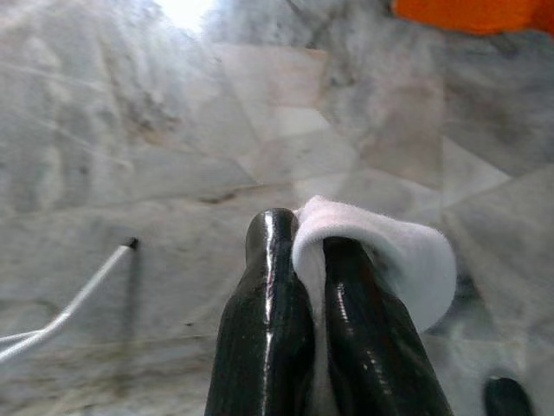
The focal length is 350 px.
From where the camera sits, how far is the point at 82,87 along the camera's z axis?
3.163 ft

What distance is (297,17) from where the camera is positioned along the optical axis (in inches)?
39.82

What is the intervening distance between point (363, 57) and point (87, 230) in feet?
2.637

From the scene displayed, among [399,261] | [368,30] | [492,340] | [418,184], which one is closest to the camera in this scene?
[399,261]

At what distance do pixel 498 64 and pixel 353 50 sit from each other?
36.1 cm

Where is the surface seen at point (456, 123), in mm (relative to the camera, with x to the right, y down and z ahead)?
(417, -198, 824)

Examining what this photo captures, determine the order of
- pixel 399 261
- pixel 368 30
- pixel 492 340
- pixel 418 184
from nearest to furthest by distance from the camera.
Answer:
pixel 399 261 < pixel 492 340 < pixel 418 184 < pixel 368 30

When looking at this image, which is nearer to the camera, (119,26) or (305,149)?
(305,149)

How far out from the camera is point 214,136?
33.72 inches

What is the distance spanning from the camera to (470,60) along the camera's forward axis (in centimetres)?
88.7

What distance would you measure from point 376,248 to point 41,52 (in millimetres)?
1305

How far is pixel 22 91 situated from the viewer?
0.980 meters

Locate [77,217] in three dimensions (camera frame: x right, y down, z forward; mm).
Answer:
(-468, 24, 812)

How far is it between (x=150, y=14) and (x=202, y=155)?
578 mm

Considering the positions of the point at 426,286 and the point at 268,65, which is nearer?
the point at 426,286

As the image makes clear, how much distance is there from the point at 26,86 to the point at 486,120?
1.219 metres

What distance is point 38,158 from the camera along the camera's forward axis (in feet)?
2.889

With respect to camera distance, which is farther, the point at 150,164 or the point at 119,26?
the point at 119,26

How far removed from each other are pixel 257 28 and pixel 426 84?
19.59 inches

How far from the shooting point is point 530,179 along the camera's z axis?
0.780m

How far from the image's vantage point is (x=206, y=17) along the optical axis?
1050 mm

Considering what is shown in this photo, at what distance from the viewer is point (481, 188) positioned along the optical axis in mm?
773

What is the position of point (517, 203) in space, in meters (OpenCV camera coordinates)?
(0.520, -0.010, 0.763)
